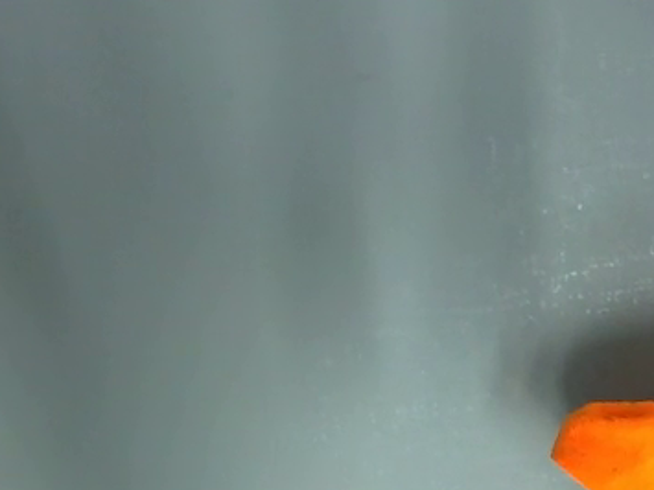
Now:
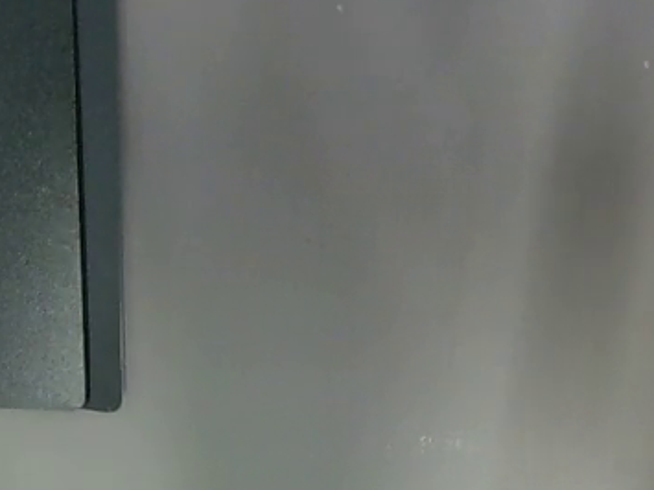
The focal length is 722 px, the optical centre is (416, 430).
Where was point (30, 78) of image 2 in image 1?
out of view
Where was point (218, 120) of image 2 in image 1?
out of view
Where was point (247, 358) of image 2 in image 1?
out of view
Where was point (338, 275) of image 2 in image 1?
out of view
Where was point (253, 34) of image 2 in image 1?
out of view
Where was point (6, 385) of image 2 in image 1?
out of view
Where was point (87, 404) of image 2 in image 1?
out of view
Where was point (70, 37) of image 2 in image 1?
out of view
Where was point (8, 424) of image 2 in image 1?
out of view
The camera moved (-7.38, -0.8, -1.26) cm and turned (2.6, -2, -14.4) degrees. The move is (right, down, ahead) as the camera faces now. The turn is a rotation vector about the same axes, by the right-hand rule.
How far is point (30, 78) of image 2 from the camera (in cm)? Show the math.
In image 1: out of view, so can't triangulate
Depth ≈ 18.7 cm
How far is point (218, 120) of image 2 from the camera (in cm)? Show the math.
In image 1: out of view, so can't triangulate
Depth ≈ 19.6 cm
